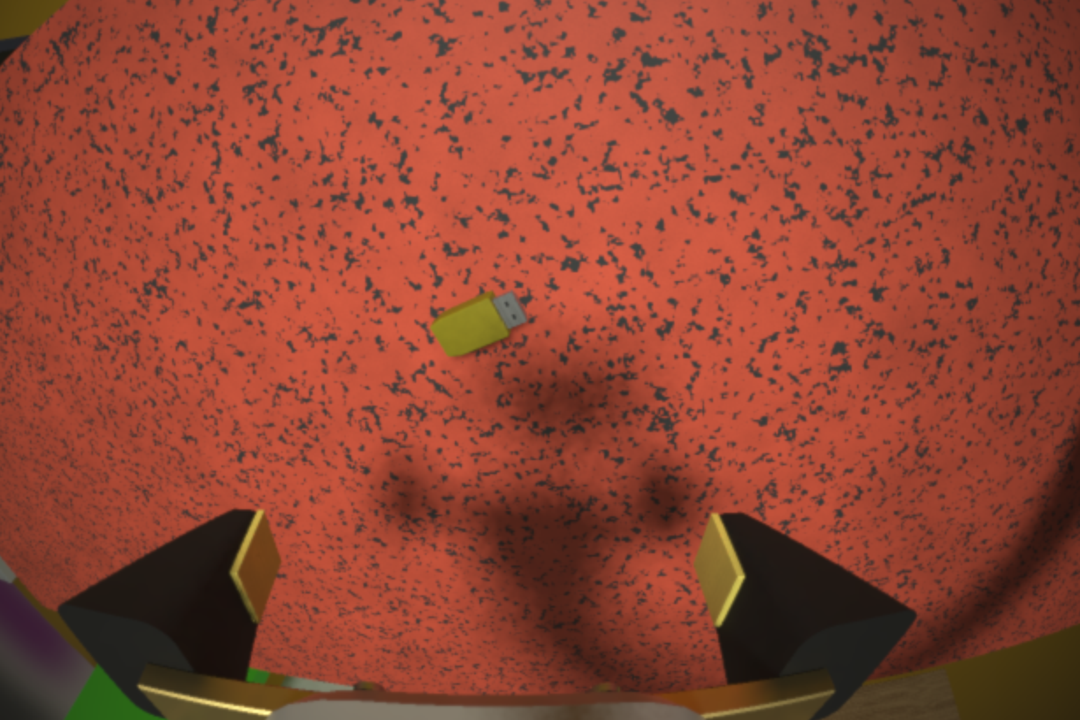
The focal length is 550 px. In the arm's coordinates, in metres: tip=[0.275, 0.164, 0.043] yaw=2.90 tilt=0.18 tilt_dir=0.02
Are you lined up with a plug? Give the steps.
Plug: pixel (478, 322)
Going straight down, the gripper lands at: (541, 312)
Gap right in the picture ≈ -0.025 m
Gap up in the picture ≈ -0.002 m
Picture right, in the arm's axes = (cos(yaw), sin(yaw)) = (cos(2.90), sin(2.90)) = (-0.971, 0.239)
Picture up, in the arm's axes = (-sin(yaw), cos(yaw)) = (-0.239, -0.971)
Move = gap right × picture right + gap up × picture up = -0.025 × (-0.971, 0.239) + (-0.002) × (-0.239, -0.971) = (0.025, -0.004) m
Goal = tip + move = (0.275, 0.164) + (0.025, -0.004) = (0.300, 0.160) m
Length of the move = √(0.025² + (-0.004)²) = 0.025 m
Lined up (within 0.02 m)? 0.025 ≥ 0.02, so no
